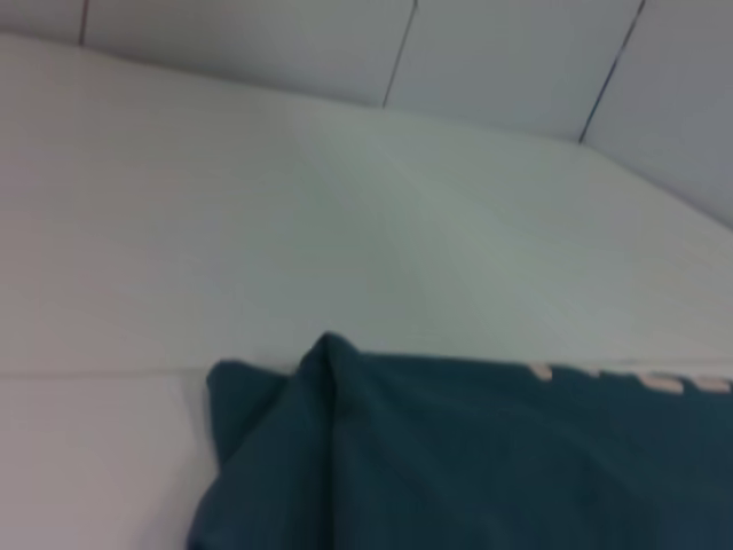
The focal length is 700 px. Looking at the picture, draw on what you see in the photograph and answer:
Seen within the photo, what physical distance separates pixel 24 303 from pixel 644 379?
1.259 feet

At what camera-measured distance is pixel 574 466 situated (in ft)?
1.194

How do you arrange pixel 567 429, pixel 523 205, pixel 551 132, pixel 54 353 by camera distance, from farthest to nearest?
pixel 551 132 → pixel 523 205 → pixel 567 429 → pixel 54 353

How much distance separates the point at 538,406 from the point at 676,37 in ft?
2.708

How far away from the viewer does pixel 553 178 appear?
905mm

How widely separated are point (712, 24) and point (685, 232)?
1.071ft

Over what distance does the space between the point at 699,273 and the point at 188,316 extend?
56.7cm

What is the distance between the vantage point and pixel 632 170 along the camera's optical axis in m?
1.081

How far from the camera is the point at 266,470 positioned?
29.4cm

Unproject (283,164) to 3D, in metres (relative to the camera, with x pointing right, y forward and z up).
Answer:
(-0.071, 0.653, 0.108)

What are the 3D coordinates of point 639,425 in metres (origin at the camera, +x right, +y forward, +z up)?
(0.167, 0.419, -0.087)

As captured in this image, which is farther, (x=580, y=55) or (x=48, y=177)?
(x=580, y=55)

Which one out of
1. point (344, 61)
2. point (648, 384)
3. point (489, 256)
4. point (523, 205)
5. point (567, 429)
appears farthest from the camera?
point (344, 61)

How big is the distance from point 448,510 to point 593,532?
7.2 cm

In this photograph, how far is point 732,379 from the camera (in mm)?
516

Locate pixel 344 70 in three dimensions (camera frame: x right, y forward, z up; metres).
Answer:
(-0.020, 0.932, 0.279)

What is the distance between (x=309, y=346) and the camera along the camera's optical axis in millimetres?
395

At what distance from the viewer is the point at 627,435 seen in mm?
404

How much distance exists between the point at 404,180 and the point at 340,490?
46.5 centimetres

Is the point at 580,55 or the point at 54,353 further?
the point at 580,55

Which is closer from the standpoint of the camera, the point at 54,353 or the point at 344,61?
the point at 54,353

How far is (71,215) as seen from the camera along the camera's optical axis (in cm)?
44.8

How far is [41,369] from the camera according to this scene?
1.041 ft
